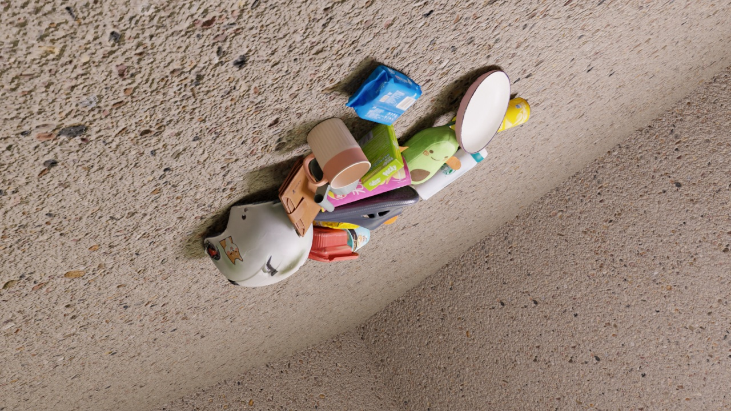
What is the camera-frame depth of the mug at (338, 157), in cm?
97.8
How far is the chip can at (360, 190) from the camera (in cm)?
117.0
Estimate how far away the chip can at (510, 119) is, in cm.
130.1
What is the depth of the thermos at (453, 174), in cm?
149.5
